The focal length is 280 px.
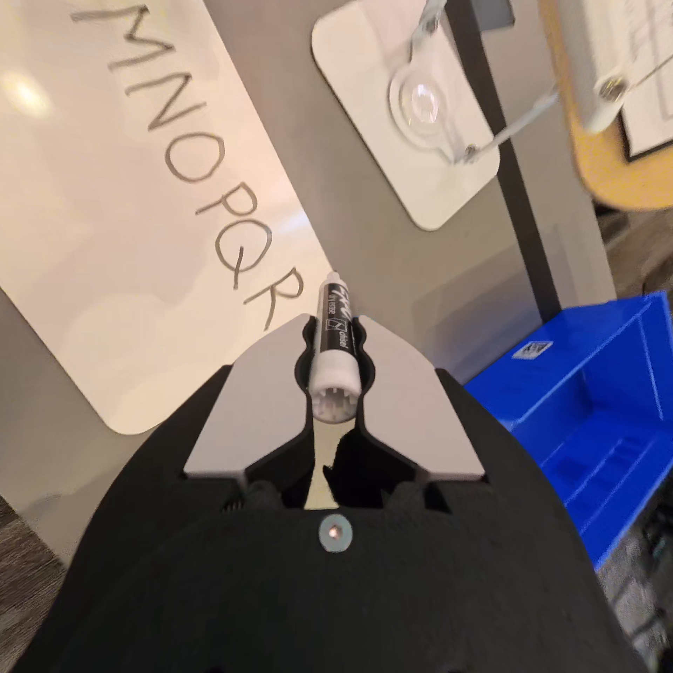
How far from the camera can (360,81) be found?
0.286 meters

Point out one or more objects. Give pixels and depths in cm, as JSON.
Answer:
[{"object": "whiteboard", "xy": [91, 218], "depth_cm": 21.0}, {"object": "blue bin", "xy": [582, 419], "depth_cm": 45.1}]

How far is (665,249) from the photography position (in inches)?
80.67

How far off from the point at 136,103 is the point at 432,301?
32.3cm

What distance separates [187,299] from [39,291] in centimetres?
9.4

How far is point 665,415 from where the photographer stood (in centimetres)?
38.7

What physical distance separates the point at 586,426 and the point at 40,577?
4.570ft

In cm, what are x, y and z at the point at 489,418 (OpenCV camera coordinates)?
(4.2, 2.3, 7.8)

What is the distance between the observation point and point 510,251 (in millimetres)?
381

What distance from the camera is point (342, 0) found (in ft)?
0.915

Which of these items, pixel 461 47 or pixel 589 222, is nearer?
pixel 461 47

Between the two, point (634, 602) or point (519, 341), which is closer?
point (519, 341)

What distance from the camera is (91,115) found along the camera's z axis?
20.8 cm

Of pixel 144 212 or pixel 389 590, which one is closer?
pixel 389 590

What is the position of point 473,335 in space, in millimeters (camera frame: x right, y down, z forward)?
(174, -2, 360)

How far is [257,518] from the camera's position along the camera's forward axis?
0.168 feet

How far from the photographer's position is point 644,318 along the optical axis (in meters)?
0.354

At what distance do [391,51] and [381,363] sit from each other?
0.372 metres
